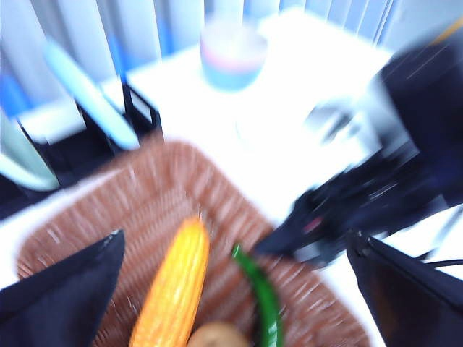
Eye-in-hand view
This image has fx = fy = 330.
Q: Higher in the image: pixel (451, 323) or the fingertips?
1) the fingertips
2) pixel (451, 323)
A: 1
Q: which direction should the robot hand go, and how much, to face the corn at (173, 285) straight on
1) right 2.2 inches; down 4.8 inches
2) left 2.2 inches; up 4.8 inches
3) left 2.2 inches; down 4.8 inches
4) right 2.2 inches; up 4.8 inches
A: 3
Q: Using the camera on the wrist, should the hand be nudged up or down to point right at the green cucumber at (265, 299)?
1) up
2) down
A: 2
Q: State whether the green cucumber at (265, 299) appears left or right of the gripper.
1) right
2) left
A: 1
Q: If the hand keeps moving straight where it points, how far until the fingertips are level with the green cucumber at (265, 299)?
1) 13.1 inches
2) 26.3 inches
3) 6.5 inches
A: 3
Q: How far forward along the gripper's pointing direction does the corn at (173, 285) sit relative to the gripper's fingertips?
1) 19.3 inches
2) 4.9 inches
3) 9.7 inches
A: 2
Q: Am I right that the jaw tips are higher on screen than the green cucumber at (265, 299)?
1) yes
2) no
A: 1
